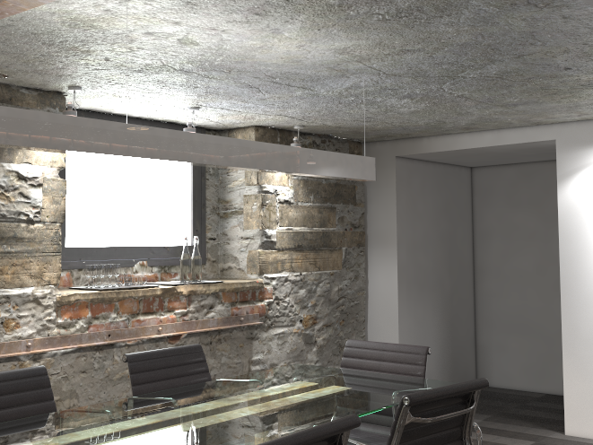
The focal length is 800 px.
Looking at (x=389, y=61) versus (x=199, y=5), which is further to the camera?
(x=389, y=61)

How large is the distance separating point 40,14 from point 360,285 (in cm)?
416

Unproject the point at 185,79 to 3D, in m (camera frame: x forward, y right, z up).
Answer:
(3.92, -0.56, 0.71)

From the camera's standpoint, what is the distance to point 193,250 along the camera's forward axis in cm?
512

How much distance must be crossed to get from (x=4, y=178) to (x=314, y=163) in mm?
1623

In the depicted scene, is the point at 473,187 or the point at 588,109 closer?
the point at 588,109

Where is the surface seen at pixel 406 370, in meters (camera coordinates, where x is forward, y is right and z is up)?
(3.83, 0.52, -0.70)

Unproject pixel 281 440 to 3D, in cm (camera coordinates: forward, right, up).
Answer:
(206, -4, -55)

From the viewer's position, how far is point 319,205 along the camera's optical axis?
6078 millimetres

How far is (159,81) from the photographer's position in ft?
13.0

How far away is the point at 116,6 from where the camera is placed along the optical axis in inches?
106

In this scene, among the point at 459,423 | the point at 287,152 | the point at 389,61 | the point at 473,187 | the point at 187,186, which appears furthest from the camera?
the point at 473,187

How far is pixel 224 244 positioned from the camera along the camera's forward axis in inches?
225

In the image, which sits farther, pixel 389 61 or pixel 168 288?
pixel 168 288

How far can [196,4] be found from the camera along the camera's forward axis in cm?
268

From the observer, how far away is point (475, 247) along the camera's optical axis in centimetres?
747

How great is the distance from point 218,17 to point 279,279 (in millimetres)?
3045

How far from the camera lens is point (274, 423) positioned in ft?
9.18

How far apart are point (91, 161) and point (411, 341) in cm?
308

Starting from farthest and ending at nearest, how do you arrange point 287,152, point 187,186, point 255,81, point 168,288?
1. point 187,186
2. point 168,288
3. point 255,81
4. point 287,152

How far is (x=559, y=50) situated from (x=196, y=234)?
9.50 ft

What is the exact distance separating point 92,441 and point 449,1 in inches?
73.6

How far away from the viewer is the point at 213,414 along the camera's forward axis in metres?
2.92
